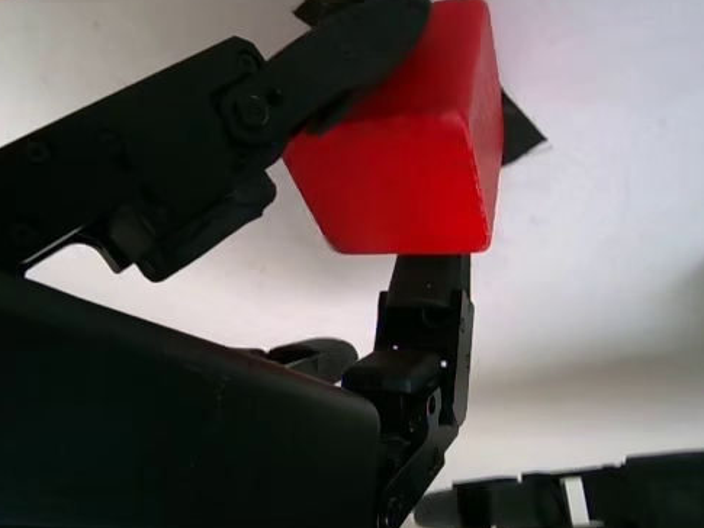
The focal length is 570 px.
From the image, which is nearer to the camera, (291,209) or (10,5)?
(10,5)

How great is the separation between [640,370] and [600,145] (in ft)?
0.574

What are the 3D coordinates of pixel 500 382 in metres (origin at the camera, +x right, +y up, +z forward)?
(0.092, -0.074, 0.359)

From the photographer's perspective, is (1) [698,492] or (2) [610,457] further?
(2) [610,457]

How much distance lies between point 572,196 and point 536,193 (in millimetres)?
12

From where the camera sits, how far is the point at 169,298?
1.153 feet

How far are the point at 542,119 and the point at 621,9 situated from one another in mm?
40

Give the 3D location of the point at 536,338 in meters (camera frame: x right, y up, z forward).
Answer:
(0.096, -0.039, 0.300)

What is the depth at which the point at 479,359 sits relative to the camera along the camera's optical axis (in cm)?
33.5

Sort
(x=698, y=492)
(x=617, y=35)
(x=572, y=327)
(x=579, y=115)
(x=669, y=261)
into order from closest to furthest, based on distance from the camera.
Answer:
(x=617, y=35) < (x=579, y=115) < (x=698, y=492) < (x=669, y=261) < (x=572, y=327)

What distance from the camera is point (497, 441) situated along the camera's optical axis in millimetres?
467

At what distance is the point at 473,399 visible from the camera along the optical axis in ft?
1.294

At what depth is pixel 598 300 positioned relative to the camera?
25.8cm

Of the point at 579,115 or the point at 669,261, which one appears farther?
the point at 669,261

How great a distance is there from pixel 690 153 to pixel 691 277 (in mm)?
73

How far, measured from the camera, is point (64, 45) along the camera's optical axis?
7.52 inches

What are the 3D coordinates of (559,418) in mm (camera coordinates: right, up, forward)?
(141, -105, 392)

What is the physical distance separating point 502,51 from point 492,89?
1.9cm

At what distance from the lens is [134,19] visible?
0.577ft

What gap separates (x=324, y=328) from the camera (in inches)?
13.44

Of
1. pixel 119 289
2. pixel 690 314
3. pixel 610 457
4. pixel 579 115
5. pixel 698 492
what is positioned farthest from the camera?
pixel 610 457

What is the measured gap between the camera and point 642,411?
354 mm
